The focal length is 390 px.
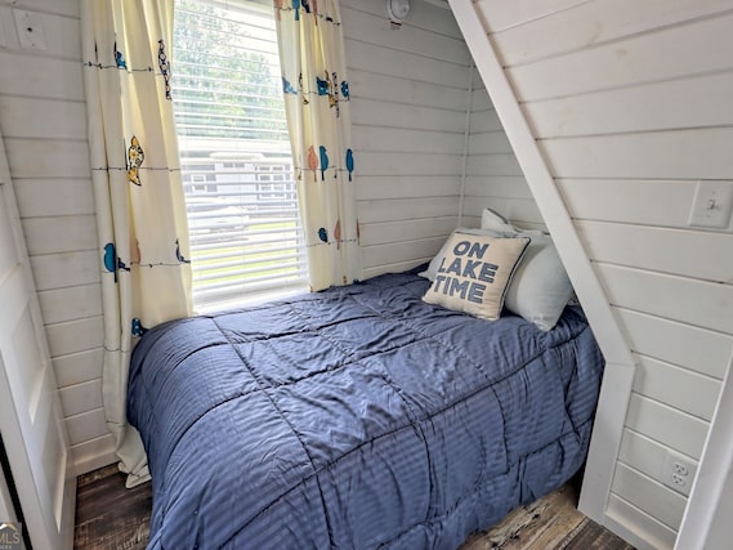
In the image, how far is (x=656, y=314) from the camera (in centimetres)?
127

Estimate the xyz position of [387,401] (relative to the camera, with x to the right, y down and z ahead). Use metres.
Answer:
(0.06, 0.37, 1.14)

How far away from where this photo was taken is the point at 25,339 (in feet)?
3.88

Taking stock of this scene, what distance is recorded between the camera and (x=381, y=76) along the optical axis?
2.14 metres

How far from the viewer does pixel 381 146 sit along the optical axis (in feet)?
7.29

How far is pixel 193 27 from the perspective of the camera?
1606 mm

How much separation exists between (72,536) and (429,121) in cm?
258

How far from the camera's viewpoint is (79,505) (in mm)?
1485

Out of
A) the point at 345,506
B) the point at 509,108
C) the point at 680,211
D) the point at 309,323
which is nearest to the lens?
the point at 345,506

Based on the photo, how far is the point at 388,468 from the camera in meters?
1.02

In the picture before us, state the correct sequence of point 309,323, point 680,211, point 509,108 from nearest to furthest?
point 680,211
point 509,108
point 309,323

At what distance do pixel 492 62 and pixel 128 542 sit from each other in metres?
2.09

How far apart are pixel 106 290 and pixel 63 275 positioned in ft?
0.55

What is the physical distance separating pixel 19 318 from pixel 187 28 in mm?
1292

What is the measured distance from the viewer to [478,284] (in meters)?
1.81

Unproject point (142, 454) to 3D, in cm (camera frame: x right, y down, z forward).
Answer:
(-98, 78, 165)

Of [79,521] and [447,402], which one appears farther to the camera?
[79,521]

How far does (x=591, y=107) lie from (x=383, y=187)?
1.25 m

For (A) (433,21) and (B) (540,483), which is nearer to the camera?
(B) (540,483)

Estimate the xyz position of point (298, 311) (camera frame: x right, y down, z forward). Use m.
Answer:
(-0.32, 0.17, 1.80)

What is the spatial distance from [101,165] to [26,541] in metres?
1.20

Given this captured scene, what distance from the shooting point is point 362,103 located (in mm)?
2095

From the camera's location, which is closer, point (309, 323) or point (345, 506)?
point (345, 506)
